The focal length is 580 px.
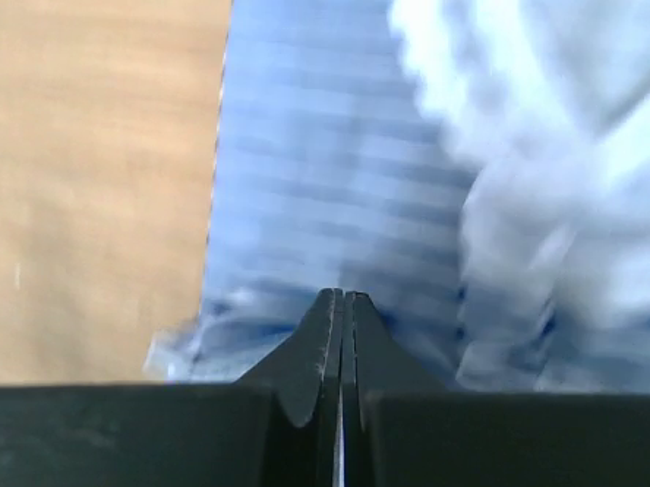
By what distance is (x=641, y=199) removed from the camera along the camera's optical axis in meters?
0.118

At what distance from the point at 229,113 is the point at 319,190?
0.038m

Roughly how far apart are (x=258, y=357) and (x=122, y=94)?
9.8 centimetres

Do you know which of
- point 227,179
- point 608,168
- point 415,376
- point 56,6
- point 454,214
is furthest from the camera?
point 56,6

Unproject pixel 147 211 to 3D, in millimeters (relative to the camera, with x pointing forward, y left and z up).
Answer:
(195, 59, 11)

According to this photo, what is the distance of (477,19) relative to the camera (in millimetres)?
132

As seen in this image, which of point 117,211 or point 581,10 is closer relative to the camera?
point 581,10

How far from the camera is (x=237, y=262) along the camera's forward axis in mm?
178

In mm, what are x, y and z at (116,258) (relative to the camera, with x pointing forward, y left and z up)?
(206, 74, -5)

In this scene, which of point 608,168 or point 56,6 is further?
point 56,6

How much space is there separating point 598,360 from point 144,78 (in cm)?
15.6

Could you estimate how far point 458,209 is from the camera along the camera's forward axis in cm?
14.1

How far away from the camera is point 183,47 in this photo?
0.177m

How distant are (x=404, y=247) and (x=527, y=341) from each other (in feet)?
0.126

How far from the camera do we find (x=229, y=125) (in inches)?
6.77

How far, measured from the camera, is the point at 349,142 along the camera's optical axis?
0.153 metres

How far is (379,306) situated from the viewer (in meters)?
0.155

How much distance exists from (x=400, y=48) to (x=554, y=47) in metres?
0.037

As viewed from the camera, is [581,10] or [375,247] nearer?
[581,10]

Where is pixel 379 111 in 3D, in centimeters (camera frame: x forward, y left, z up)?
(14.8, -1.4, 3.4)

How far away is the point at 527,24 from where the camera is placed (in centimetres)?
12.7

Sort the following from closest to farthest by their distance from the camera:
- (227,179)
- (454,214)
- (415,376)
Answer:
(415,376), (454,214), (227,179)

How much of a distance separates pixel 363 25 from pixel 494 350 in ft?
0.290
